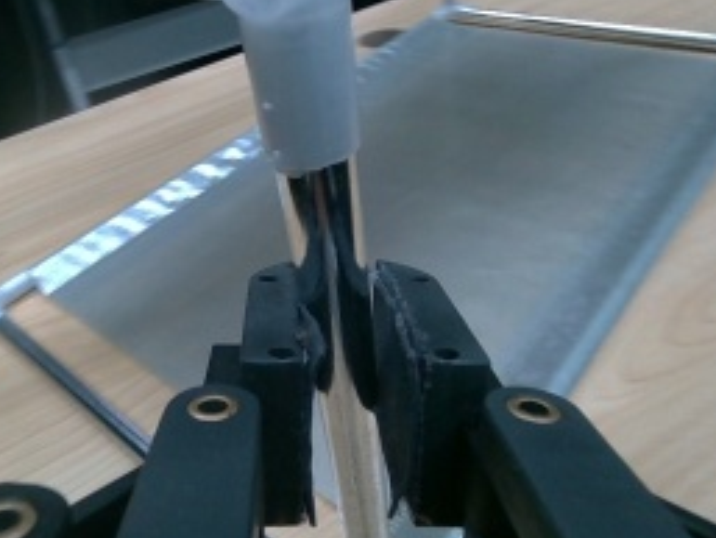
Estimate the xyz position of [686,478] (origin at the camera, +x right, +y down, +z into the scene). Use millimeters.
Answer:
(111, 71, 219)

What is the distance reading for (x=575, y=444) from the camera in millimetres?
69

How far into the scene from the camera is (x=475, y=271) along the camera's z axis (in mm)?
307

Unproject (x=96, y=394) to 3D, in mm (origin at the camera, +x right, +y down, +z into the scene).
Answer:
(-118, 57, 259)

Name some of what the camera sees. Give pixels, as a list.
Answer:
- white plastic corner joint (296, 57)

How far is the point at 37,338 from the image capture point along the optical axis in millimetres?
289

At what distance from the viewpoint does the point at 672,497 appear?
0.214 meters

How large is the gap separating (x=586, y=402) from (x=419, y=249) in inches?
4.54

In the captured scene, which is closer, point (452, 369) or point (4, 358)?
point (452, 369)

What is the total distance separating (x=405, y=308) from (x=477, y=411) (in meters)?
0.020

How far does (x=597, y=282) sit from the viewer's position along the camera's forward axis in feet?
0.971

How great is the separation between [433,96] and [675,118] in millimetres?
156

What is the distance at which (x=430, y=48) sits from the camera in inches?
21.10

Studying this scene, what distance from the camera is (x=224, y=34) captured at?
1.746 m

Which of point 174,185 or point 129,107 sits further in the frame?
point 129,107

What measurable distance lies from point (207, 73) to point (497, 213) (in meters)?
0.331

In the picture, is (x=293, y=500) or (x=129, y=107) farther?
(x=129, y=107)

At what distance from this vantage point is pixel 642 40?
1.663 ft
